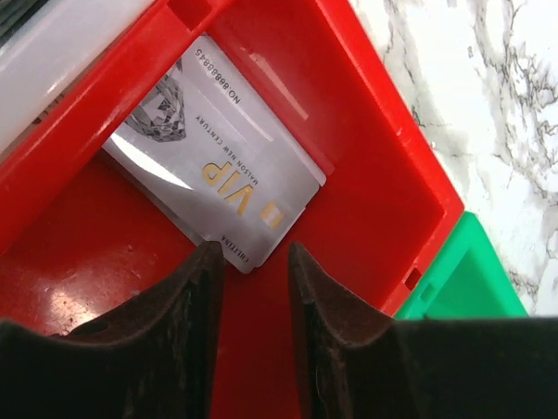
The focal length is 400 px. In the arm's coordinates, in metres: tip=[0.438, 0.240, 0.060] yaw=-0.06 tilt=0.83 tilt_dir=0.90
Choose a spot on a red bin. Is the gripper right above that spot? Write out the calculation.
Red bin: pixel (355, 112)
Spot straight below the gripper: (226, 234)
Gap right in the picture ≈ 0.026 m
Gap up in the picture ≈ 0.050 m
Picture right, in the arm's axes = (cos(yaw), sin(yaw)) = (cos(-0.06), sin(-0.06)) = (0.998, -0.060)
Picture up, in the arm's axes = (-sin(yaw), cos(yaw)) = (0.060, 0.998)
Move = gap right × picture right + gap up × picture up = 0.026 × (0.998, -0.060) + 0.050 × (0.060, 0.998) = (0.029, 0.048) m
Target = tip + move = (0.438, 0.240) + (0.029, 0.048) = (0.467, 0.288) m
Distance to move = √(0.029² + 0.048²) = 0.056 m
Lined up (within 0.02 m)? 0.056 ≥ 0.02, so no
